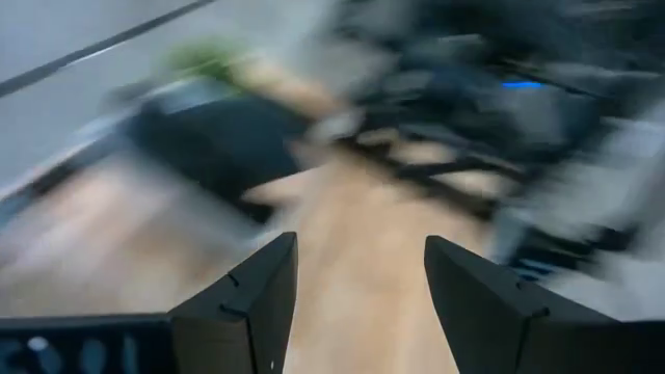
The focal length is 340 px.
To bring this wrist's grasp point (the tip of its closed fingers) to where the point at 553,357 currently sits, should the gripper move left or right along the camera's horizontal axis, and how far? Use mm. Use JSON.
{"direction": "right", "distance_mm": 25}

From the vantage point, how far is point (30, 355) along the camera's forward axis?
0.036 meters

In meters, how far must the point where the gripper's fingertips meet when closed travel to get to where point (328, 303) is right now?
0.463

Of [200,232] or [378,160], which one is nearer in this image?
[200,232]

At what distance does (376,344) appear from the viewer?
535mm

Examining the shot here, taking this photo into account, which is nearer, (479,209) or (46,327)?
(46,327)

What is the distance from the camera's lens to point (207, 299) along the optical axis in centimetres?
6.4

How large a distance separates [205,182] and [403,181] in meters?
0.471

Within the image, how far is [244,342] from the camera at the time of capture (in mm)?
59

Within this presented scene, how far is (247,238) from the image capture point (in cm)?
53.0

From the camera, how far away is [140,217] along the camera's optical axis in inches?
19.19

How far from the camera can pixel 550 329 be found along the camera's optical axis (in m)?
0.055

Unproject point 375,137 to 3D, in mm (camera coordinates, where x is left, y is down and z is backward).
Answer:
(-98, -128, -822)

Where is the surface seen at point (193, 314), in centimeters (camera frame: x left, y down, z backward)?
(2.5, 2.2, -5.9)

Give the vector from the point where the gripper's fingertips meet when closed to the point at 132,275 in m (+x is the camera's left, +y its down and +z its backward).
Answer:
(0.276, 0.094, -0.328)

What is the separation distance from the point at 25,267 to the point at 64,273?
4.1 cm

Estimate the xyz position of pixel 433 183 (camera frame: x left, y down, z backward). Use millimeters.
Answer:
(-237, -16, -809)

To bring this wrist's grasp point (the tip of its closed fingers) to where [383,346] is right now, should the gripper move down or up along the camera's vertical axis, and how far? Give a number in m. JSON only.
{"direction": "down", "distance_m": 0.232}

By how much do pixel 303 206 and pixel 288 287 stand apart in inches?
22.66

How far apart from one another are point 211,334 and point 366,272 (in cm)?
59.1

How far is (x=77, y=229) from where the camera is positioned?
17.67 inches

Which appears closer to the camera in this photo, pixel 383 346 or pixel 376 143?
pixel 383 346

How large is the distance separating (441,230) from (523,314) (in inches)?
29.01

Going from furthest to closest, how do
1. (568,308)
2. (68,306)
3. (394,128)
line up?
(394,128)
(68,306)
(568,308)

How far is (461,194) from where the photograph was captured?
80.1cm

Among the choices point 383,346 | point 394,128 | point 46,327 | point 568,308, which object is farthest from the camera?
point 394,128
